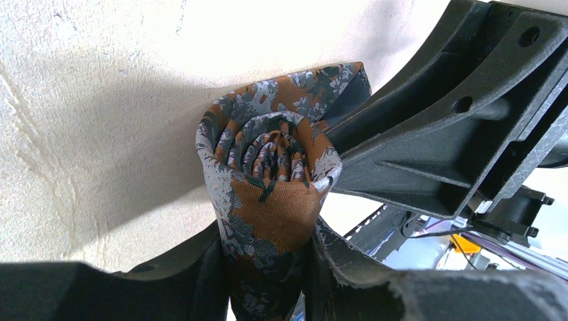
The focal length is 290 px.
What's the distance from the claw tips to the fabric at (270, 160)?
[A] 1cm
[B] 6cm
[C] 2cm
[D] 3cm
D

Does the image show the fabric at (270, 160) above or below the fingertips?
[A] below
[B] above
B

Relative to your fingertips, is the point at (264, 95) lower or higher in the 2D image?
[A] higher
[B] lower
A

